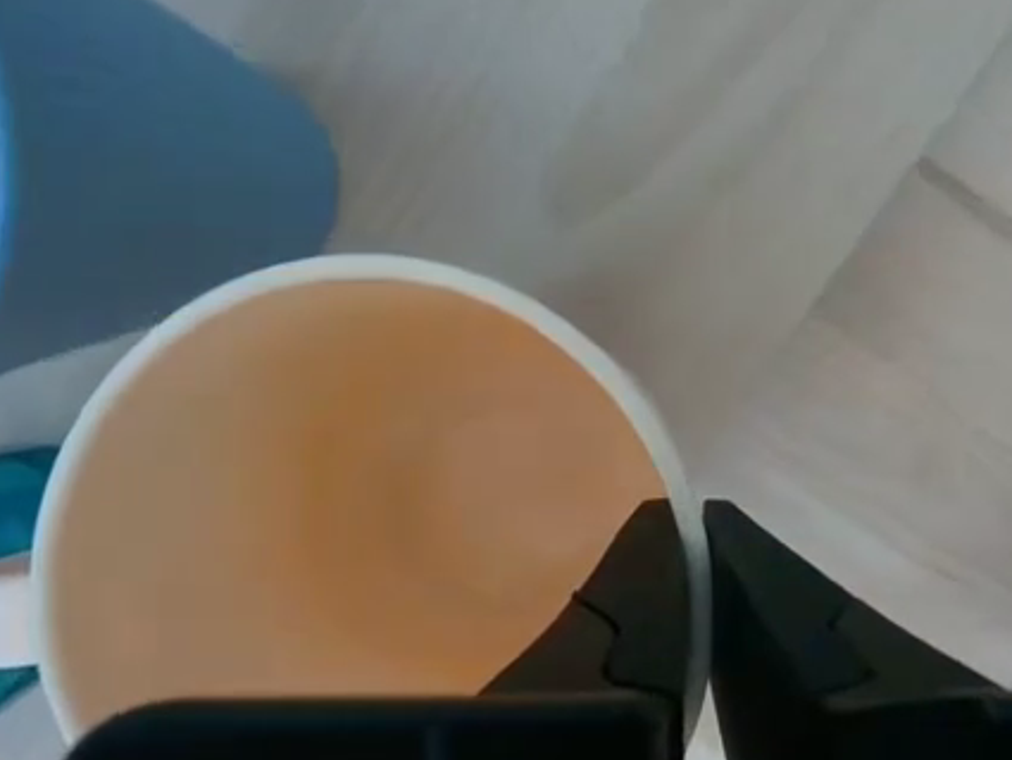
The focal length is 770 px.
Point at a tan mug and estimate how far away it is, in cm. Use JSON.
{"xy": [367, 456], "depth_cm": 14.6}
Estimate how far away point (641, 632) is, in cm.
6.8
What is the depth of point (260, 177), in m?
0.153
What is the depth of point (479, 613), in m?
0.155
